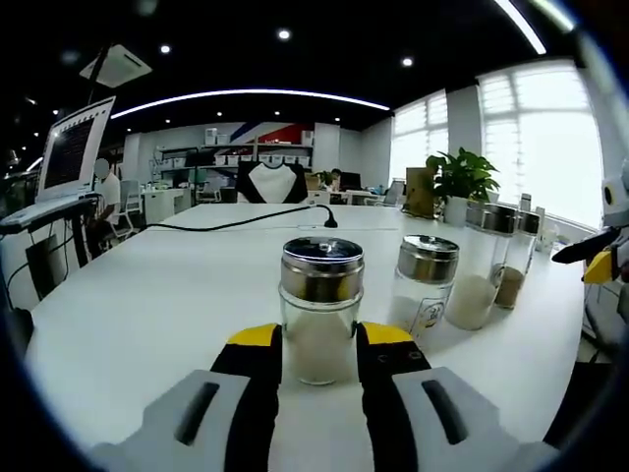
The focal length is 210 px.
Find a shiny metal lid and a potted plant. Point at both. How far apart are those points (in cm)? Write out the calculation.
Shiny metal lid: pixel (321, 267), depth ≈ 9.3 cm
Potted plant: pixel (464, 179), depth ≈ 72.2 cm
Offset across the image ≈ 67.3 cm
Depth offset = 72.2 - 9.3 = 62.9 cm
Straight-line distance = sqrt(offset across the image^2 + depth offset^2) = sqrt(67.3^2 + 62.9^2) = 92.1 cm
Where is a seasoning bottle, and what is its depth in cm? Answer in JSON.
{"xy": [489, 223], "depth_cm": 13.1}
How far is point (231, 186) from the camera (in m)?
4.705
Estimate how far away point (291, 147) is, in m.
4.806
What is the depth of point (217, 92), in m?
2.755
